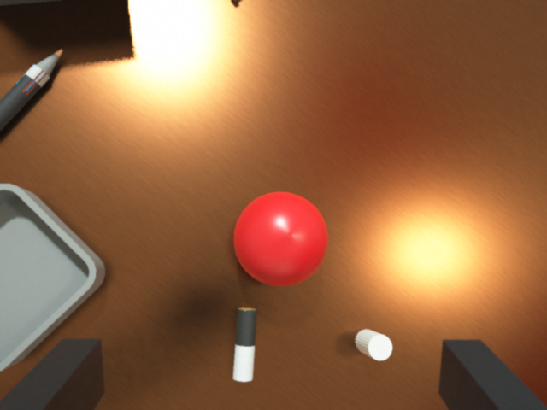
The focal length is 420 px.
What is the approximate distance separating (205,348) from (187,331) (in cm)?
1.8

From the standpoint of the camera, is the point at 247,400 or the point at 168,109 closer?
the point at 247,400

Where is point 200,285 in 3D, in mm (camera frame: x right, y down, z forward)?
(-55, 61, 320)

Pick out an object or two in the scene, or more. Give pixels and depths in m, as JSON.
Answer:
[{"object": "battery", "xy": [244, 344], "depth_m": 0.305}, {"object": "cap", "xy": [373, 344], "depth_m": 0.306}, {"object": "marker", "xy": [26, 88], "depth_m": 0.310}, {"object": "tray", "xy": [38, 272], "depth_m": 0.302}, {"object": "ball", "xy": [280, 239], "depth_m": 0.268}]

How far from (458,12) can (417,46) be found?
5.7cm

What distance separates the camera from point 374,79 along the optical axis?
1.210ft

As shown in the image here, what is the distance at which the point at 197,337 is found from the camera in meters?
0.314

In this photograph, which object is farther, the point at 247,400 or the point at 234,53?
the point at 234,53

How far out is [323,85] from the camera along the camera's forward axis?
14.20 inches

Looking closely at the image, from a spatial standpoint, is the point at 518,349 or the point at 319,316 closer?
the point at 319,316

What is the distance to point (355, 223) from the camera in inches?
13.64

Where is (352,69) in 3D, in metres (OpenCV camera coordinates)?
(0.069, -0.118, 0.367)

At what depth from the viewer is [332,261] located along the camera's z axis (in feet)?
1.111

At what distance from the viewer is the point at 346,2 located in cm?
37.6

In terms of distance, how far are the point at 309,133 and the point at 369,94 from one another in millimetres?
66

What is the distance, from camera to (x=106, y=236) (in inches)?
12.41

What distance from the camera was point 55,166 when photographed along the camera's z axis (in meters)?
0.317

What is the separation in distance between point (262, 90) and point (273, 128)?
34 mm
